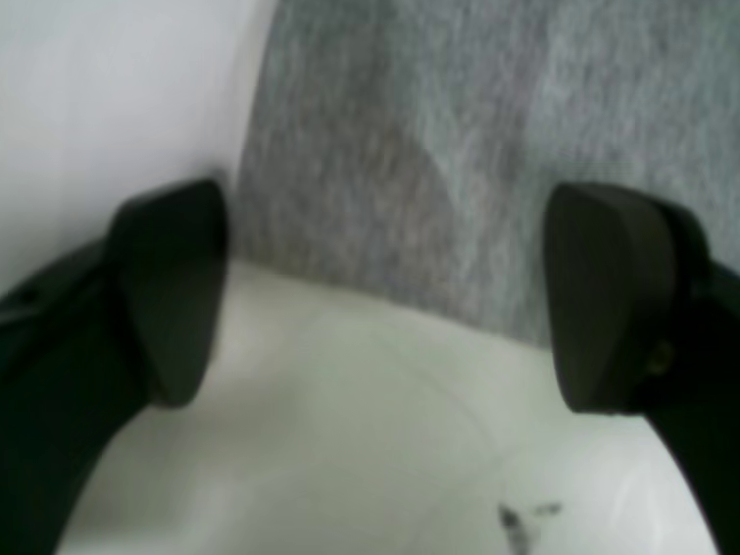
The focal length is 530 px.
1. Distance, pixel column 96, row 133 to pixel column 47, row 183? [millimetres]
15 millimetres
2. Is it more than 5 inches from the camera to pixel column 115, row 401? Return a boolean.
false
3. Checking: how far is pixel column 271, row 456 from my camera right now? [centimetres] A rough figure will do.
12 centimetres
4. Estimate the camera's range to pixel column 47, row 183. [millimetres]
114 millimetres
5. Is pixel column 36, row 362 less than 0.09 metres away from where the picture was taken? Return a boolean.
true
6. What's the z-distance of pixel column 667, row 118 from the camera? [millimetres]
152 millimetres
